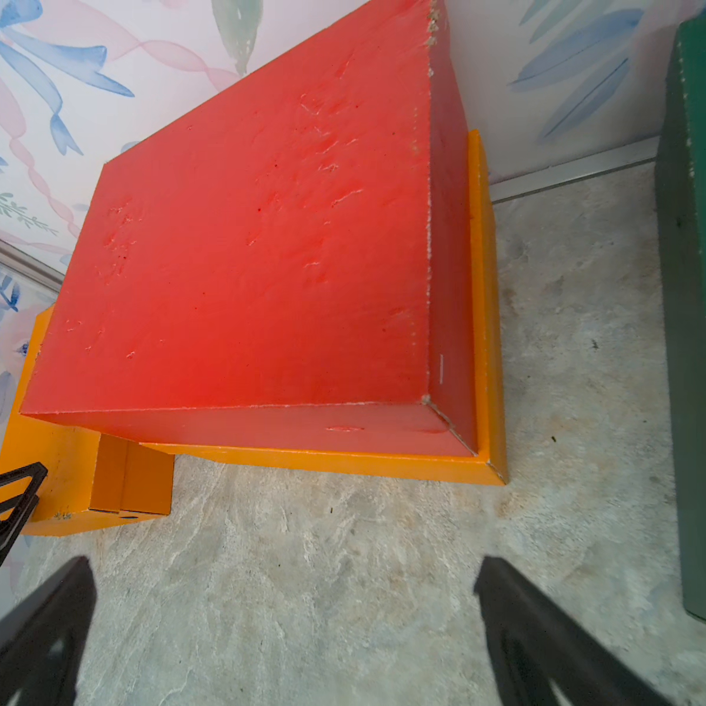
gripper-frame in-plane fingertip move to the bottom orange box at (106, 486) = 8.7 inches to the left, 9.6 inches down
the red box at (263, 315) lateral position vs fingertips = 0.7 inches to the left
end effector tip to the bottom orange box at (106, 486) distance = 17.0 inches
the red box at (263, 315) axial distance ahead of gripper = 5.3 inches
